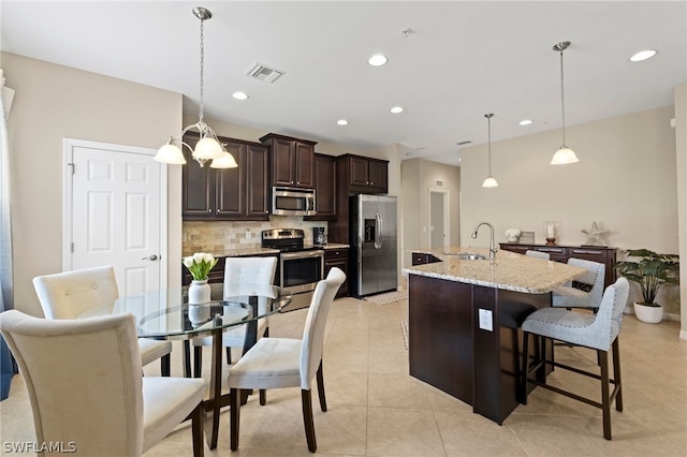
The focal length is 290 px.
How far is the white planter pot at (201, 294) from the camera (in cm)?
194.5
